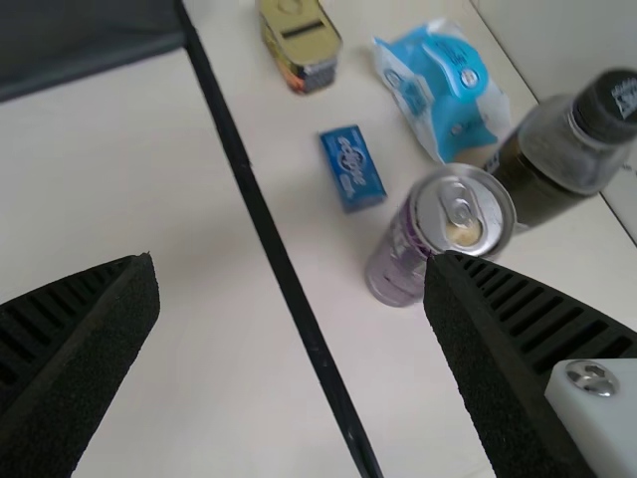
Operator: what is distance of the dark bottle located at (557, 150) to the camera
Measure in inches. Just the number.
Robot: 9.6
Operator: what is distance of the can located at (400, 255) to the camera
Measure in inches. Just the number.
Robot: 9.4
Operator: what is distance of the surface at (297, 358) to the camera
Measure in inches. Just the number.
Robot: 12.7
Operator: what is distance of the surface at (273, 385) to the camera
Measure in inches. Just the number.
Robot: 12.5
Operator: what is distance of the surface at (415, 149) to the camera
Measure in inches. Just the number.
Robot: 15.1
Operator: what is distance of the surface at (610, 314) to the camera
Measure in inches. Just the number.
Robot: 13.6
